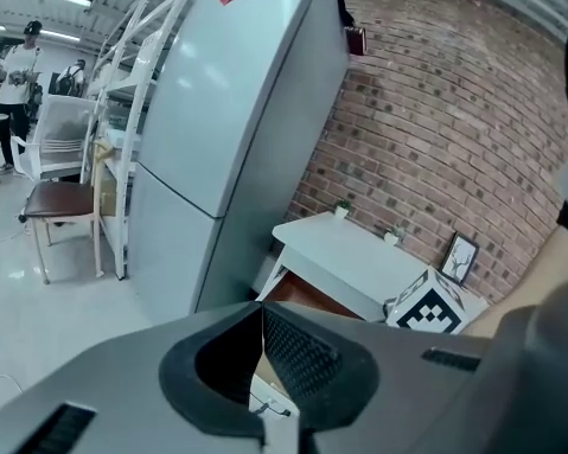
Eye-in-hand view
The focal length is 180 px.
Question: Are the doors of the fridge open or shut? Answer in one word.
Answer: Shut

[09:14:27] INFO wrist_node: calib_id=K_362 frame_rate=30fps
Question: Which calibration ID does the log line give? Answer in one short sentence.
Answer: The calibration ID is K_362.

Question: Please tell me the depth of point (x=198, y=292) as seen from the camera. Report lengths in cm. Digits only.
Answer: 55.4

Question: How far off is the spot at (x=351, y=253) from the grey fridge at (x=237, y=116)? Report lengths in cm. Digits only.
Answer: 42.9

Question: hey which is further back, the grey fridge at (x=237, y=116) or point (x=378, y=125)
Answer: point (x=378, y=125)

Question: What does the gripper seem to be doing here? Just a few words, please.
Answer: Possibly handling a small white object

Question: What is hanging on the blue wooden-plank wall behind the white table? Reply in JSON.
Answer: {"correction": "The wall behind the white table is reddish-brown brick, not blue wooden planks."}

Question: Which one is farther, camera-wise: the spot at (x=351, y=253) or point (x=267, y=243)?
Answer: point (x=267, y=243)

